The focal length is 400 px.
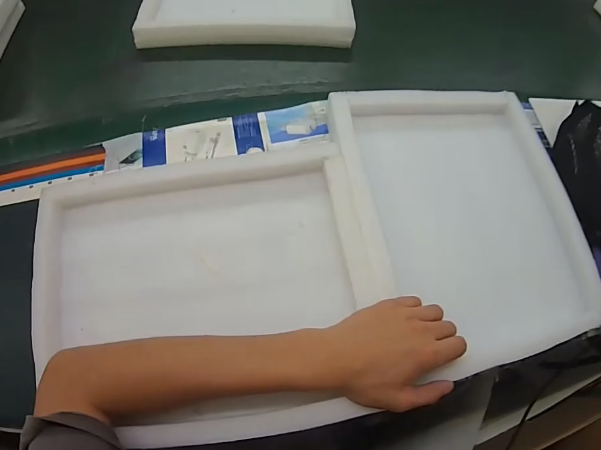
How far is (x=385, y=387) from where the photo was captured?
310mm

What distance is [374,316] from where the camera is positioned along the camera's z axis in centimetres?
33.6

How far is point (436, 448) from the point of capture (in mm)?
563

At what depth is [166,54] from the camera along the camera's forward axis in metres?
0.582

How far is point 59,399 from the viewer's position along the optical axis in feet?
0.842

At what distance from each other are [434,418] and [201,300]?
1.445 feet

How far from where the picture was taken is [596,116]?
509 millimetres

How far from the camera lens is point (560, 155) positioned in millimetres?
487

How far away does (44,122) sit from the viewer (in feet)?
1.648

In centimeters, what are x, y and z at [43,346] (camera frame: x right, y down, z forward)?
(-26.3, 12.2, 33.5)

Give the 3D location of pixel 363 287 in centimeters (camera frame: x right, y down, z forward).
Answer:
(6.1, 6.1, 38.5)

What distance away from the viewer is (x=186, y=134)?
495mm

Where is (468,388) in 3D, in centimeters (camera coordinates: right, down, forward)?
(27.0, 26.8, 57.5)
